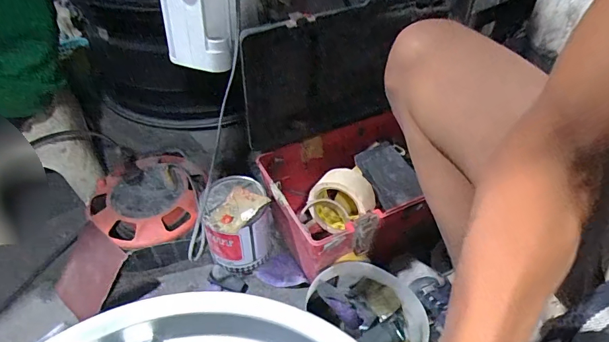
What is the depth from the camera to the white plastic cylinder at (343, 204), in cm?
66.9
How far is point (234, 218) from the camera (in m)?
0.618
